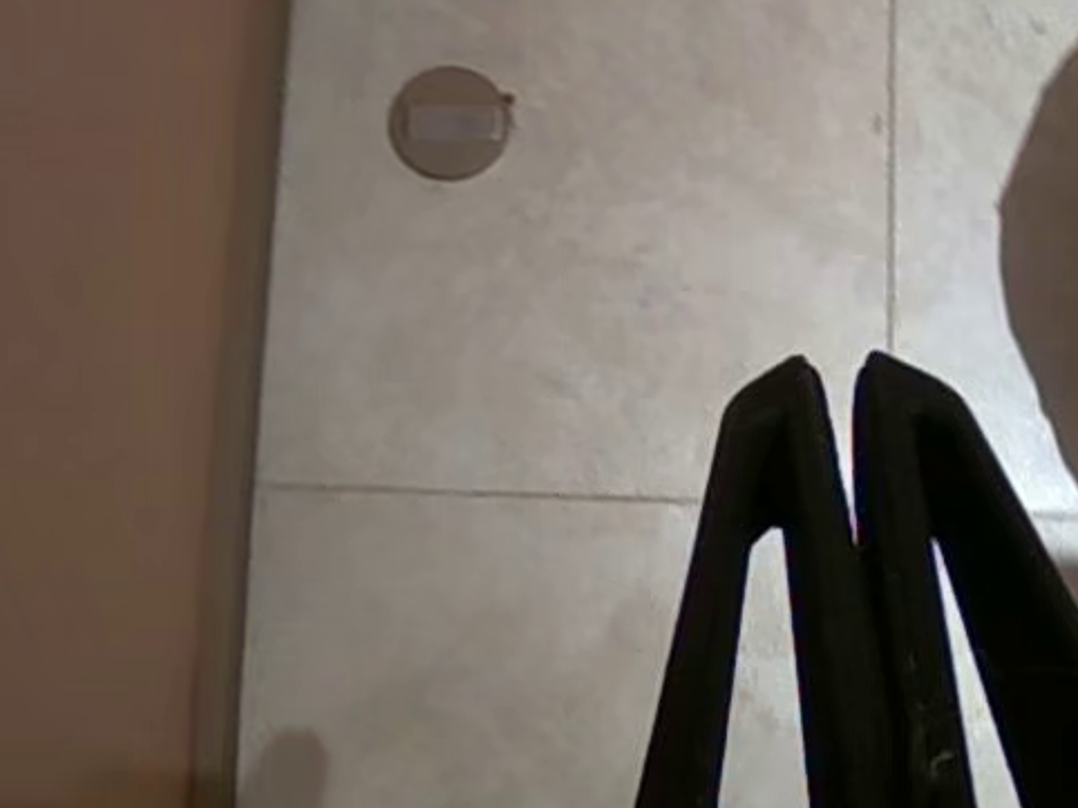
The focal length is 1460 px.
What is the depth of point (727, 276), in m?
0.722
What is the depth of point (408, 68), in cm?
73.2
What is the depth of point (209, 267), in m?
0.649
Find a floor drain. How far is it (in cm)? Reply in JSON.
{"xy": [450, 119], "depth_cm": 72.8}
